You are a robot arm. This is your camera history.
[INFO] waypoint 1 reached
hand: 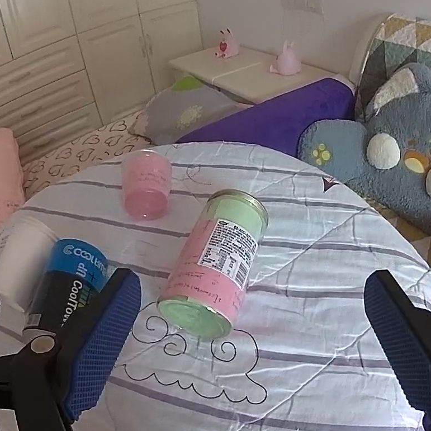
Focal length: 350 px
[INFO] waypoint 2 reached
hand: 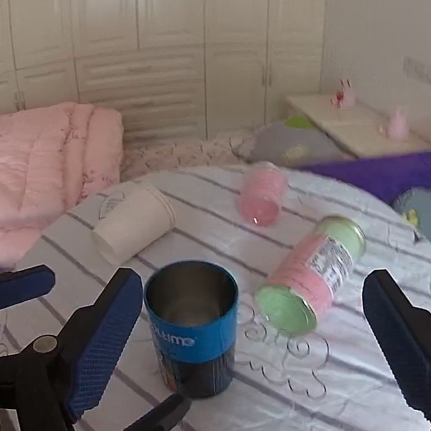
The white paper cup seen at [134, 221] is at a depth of 38.7 cm.
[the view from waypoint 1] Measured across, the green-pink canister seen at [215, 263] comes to 6.2 cm.
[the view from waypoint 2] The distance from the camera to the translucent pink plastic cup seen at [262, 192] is 44.8 cm.
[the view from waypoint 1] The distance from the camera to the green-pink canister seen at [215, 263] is 27.1 cm.
